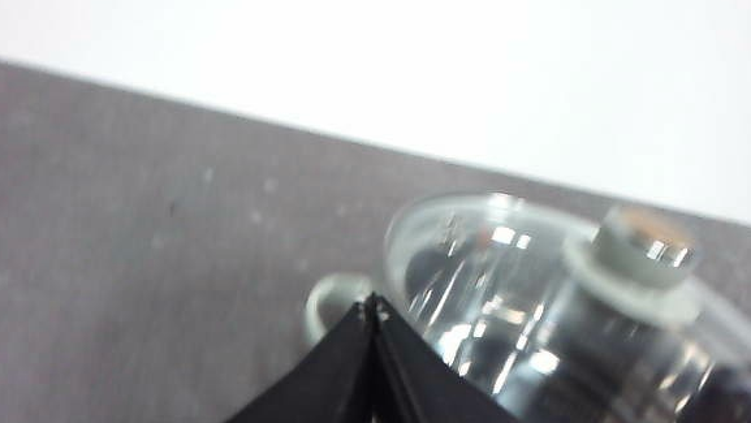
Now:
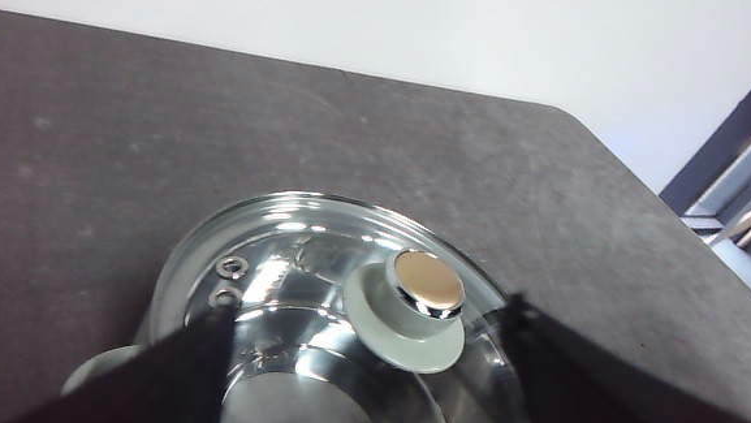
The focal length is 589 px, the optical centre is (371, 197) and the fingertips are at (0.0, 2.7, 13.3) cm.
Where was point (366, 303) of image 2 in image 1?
[591, 261]
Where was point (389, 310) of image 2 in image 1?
[617, 261]
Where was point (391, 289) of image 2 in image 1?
[617, 243]
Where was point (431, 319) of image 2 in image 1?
[663, 267]
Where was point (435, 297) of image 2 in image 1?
[666, 247]
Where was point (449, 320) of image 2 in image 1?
[684, 273]
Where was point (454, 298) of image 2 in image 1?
[685, 245]
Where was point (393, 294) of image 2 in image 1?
[621, 247]
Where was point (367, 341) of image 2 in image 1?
[595, 290]
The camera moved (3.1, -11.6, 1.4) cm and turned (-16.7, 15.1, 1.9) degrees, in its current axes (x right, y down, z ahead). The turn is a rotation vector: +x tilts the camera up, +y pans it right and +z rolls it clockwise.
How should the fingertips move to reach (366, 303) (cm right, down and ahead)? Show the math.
Match in image 1: (591, 261)
Lens distortion: small
Without the rotation = (591, 261) rotated by (16.7, -15.1, -1.9) degrees = (426, 84)
Shift in y = 84 - 303 = -219 px
Pixels from centre = 84 - 197 = -113 px
Depth = (focal length * move down - pixels from centre * move ahead) / shift = (589 * (-11.6) - (-113) * 1.4) / (-219) = (-6832.4 - (-158.2)) / (-219) = -6674.2 / (-219) = 30.5 cm
Right of the camera = (x - centre x) * depth / focal length = (366 - 371) * 30.5 / 589 = -0.3 cm
Down from the camera = (y - centre y) * depth / focal length = (303 - 197) * 30.5 / 589 = 5.5 cm
Offset = (right, down, depth) - fingertips = (-0.3, 5.5, 30.5) - (0.0, 2.7, 13.3) = (-0.3, 2.8, 17.2) cm
Between the fingers? no
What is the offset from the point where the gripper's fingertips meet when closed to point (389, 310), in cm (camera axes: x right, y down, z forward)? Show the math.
Match in image 1: (617, 261)
Lens distortion: small
Without the rotation = (617, 261) rotated by (16.7, -15.1, -1.9) degrees = (449, 83)
Shift in y = 83 - 310 = -227 px
Pixels from centre = 83 - 197 = -114 px
Depth = (focal length * move down - pixels from centre * move ahead) / shift = (589 * (-11.6) - (-114) * 1.4) / (-227) = (-6832.4 - (-159.6)) / (-227) = -6672.8 / (-227) = 29.4 cm
Right of the camera = (x - centre x) * depth / focal length = (389 - 371) * 29.4 / 589 = 0.9 cm
Down from the camera = (y - centre y) * depth / focal length = (310 - 197) * 29.4 / 589 = 5.6 cm
Offset = (right, down, depth) - fingertips = (0.9, 5.6, 29.4) - (0.0, 2.7, 13.3) = (0.9, 2.9, 16.1) cm
Between the fingers? no
